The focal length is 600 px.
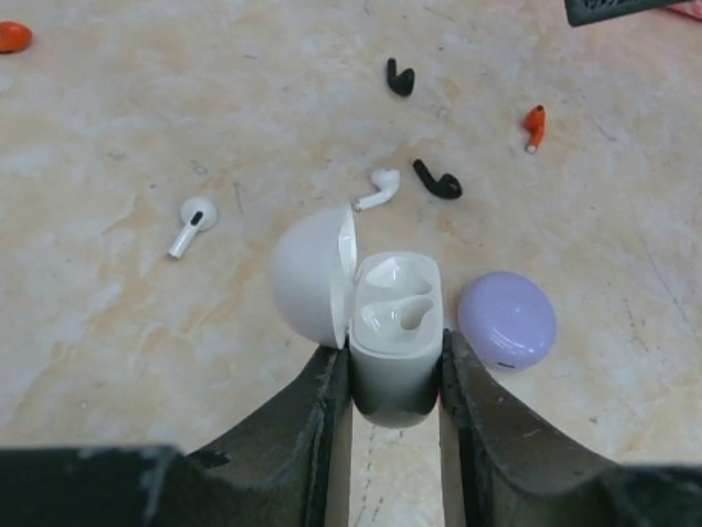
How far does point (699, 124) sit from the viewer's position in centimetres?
43.7

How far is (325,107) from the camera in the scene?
0.349 metres

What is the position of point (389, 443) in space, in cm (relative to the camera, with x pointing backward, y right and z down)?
(-25.2, 1.7, 7.6)

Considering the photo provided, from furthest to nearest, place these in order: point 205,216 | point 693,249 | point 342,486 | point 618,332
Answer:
1. point 693,249
2. point 618,332
3. point 205,216
4. point 342,486

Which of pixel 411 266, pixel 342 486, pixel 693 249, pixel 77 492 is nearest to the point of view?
pixel 77 492

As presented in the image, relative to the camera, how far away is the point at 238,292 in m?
0.273

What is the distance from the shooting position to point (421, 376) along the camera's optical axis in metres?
0.123

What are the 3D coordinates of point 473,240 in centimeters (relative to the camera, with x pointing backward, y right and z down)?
(-32.2, 6.7, -1.3)

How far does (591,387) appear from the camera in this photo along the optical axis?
0.951 ft

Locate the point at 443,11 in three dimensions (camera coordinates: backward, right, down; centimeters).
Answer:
(-43.0, 6.7, -18.3)

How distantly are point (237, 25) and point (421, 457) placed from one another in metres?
0.274

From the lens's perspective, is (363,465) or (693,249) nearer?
(363,465)

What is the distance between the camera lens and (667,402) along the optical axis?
29.5cm

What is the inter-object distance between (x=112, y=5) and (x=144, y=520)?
37.6cm

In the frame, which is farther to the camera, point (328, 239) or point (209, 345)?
point (209, 345)

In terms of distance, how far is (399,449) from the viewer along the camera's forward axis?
25.1 cm

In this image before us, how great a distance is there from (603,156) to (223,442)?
36.9 centimetres

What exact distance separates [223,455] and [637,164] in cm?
39.1

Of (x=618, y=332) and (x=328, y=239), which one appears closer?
(x=328, y=239)

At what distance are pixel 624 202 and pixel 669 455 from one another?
162 mm

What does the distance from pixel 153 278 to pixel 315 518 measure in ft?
0.680

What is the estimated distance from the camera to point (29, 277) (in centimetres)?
25.5

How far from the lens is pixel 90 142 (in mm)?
298
